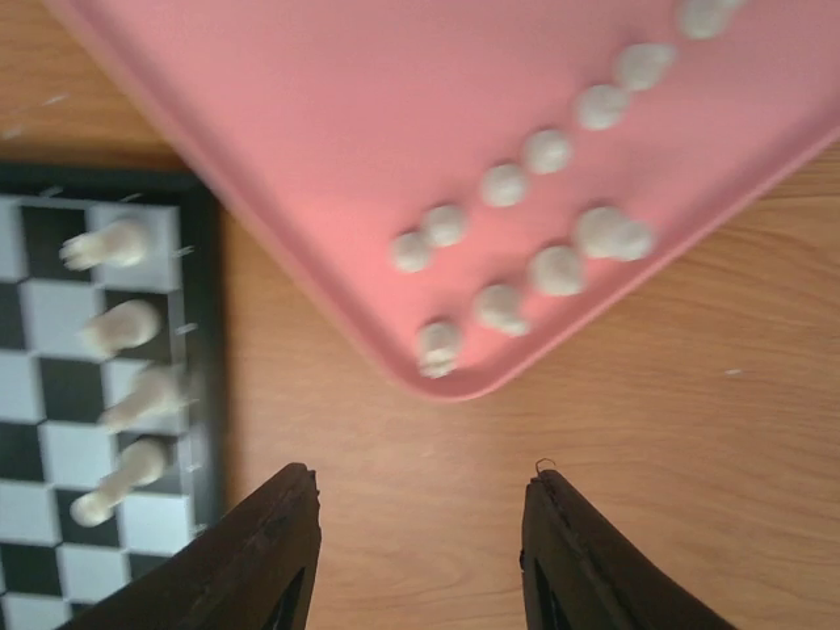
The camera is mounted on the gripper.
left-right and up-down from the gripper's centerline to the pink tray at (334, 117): 4cm left and 5cm up.
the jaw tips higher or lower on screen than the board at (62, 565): Higher.
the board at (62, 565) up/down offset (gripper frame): 14cm down.
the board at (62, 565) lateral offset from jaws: 17cm left.
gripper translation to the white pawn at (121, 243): 12cm left, 1cm up and 11cm forward.
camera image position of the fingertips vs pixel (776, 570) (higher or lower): Higher.
